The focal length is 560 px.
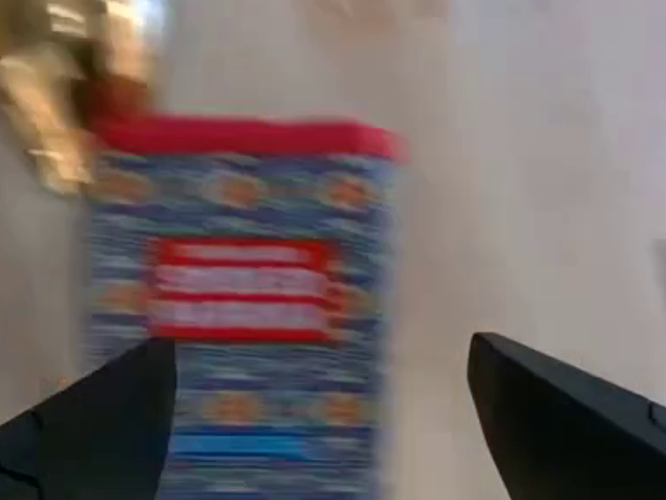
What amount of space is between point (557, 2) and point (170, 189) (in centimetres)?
13.1

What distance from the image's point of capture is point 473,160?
169 millimetres

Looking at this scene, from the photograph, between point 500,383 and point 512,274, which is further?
point 512,274

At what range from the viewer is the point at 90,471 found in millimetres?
67

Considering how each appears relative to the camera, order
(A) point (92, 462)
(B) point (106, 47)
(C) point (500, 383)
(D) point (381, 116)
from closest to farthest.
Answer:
(A) point (92, 462)
(C) point (500, 383)
(B) point (106, 47)
(D) point (381, 116)

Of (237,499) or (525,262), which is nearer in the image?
(237,499)

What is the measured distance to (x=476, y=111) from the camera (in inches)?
6.68

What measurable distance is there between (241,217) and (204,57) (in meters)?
0.066

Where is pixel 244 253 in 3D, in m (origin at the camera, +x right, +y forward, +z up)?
(-0.018, 0.115, -0.001)

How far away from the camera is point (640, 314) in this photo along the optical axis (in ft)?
0.580

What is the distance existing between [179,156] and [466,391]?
10.8cm

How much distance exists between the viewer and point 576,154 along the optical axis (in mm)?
174

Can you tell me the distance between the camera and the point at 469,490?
0.168 m

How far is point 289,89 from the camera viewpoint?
0.529ft

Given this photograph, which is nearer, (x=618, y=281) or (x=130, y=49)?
(x=130, y=49)

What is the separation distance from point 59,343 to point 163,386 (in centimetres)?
7.4

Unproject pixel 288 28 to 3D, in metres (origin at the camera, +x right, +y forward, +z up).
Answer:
(-0.013, 0.161, 0.063)

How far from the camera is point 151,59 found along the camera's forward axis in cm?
15.4

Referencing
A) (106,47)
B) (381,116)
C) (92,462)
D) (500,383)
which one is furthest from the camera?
(381,116)

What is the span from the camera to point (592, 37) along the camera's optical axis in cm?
17.5

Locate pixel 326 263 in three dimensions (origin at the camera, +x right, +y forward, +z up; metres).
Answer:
(-0.002, 0.117, -0.003)

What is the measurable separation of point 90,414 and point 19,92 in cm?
10.8

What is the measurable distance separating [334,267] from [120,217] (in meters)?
0.045
